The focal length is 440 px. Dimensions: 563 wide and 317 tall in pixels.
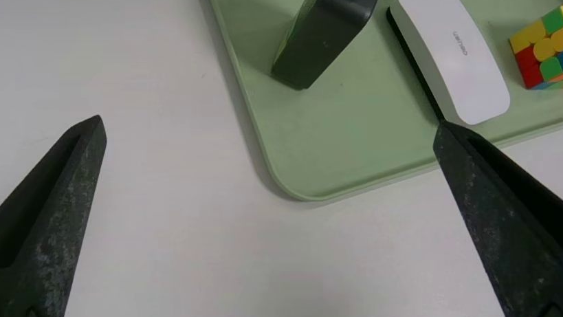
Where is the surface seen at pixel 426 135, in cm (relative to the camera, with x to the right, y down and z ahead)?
(11.9, -1.9, 38.2)

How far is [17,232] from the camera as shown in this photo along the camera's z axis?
78 mm

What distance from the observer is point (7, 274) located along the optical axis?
69 mm

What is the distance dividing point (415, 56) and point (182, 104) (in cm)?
20.1

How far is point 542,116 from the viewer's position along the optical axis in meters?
0.431

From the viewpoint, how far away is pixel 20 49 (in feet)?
0.962

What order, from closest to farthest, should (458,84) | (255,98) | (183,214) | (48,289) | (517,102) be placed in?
(48,289) → (183,214) → (255,98) → (458,84) → (517,102)

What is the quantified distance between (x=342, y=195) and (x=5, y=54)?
26.5 cm

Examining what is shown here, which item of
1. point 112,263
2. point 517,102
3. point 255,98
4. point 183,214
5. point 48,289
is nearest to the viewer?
point 48,289

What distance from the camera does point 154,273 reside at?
0.282m

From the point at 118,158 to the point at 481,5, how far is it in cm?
37.5

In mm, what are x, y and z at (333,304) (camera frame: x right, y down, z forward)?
(35, 102, 316)

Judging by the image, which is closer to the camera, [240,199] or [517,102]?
[240,199]

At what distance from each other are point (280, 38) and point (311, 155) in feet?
0.332

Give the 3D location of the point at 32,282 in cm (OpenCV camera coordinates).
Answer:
(-4.3, 2.2, 7.3)

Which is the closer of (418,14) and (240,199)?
(240,199)

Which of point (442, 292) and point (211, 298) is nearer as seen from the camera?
point (211, 298)

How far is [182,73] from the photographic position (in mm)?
329

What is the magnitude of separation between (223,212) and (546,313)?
241 millimetres

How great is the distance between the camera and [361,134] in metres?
0.362

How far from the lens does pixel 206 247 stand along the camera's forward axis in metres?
0.298

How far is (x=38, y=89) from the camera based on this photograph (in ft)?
0.952

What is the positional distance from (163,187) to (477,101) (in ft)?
0.846
